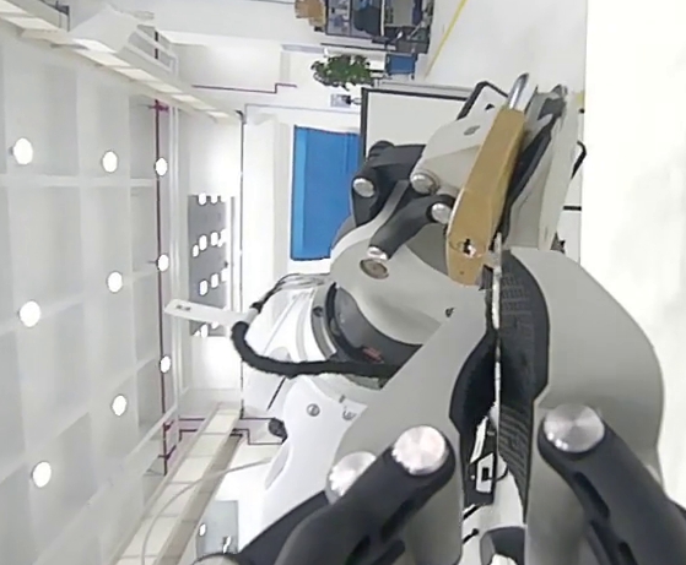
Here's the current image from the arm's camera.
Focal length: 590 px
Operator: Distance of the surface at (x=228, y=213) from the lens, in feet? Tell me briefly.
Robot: Around 22.3 feet.
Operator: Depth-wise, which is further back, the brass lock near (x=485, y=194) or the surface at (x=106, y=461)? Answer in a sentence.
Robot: It would be the surface at (x=106, y=461).
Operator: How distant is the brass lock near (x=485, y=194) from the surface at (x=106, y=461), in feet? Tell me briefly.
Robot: About 21.1 feet.
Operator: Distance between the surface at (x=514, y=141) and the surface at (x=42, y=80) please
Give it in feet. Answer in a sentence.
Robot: My estimate is 19.1 feet.
